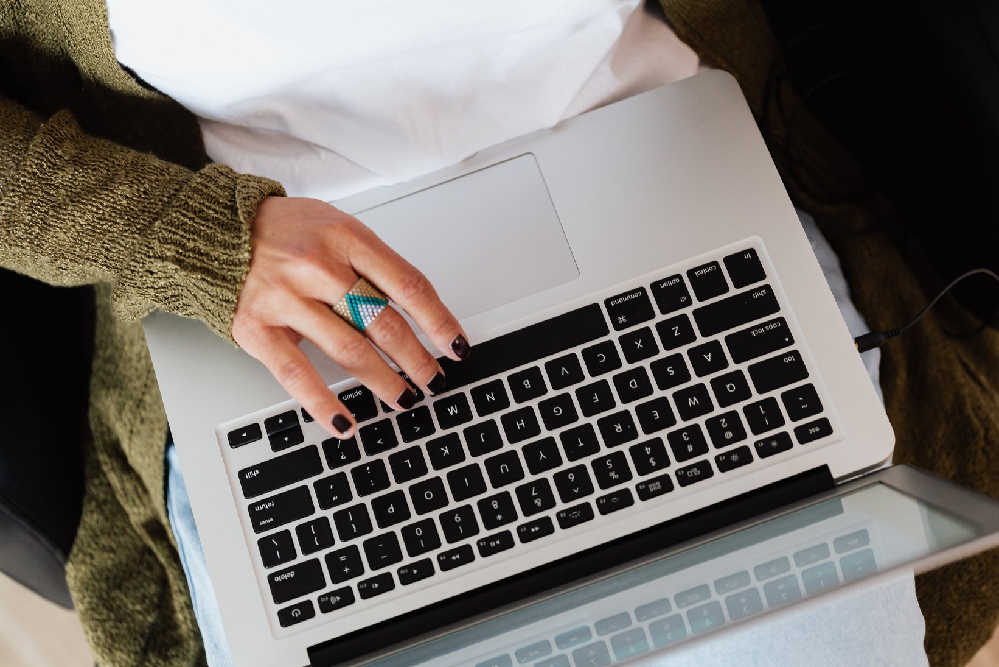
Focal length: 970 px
Input: If I set the silver laptop keyboard near <527, 439> beside the black keyboard key near <735, 310>, which one is bigger?
Output: silver laptop keyboard
Input: Next, the distance between the sweater sleeve cuff near <197, 250> and the black keyboard key near <735, 310>. Report lengths in m. Digits only.
Output: 0.252
Input: What's the depth to the silver laptop keyboard near <527, 439> in m? Digits only.
Output: 0.451
Input: How long is the laptop trackpad near <480, 236> in m? Digits only.
Output: 0.106
